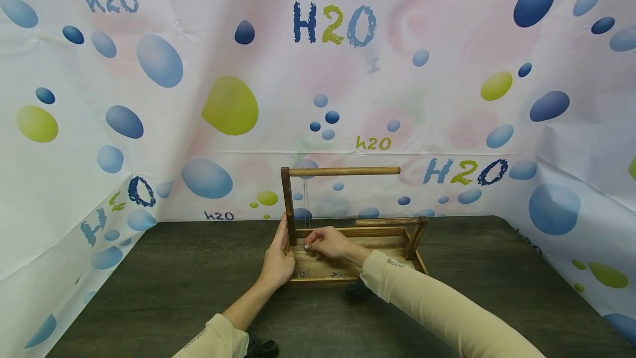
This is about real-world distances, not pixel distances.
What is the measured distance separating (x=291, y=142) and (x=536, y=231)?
64.3 cm

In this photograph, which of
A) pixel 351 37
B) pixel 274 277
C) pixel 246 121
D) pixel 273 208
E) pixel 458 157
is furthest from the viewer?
pixel 273 208

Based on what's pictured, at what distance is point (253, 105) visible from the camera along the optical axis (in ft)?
1.503

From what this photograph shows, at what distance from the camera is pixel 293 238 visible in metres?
0.574

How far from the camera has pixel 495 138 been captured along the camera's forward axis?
1.704ft

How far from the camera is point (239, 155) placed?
20.91 inches

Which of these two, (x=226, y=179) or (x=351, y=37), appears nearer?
(x=351, y=37)

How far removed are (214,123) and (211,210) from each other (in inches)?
11.13

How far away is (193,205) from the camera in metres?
0.624

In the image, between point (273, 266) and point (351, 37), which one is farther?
point (273, 266)

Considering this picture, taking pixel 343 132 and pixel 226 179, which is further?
pixel 226 179

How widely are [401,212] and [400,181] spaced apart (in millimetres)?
124

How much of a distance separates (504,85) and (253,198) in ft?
1.996

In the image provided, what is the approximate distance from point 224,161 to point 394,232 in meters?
0.459

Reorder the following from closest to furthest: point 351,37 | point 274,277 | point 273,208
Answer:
point 351,37
point 274,277
point 273,208

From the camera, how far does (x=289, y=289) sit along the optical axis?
1.598 feet

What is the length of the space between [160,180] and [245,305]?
1.113 feet

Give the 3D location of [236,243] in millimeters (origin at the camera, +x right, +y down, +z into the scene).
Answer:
(-212, 184, 601)

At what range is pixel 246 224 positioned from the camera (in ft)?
2.171

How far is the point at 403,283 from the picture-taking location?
35.9cm

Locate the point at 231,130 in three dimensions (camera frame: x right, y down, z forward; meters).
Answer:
(-0.184, -0.112, 0.490)

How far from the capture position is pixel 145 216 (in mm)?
562

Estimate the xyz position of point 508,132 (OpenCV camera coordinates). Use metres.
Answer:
(0.417, -0.112, 0.513)
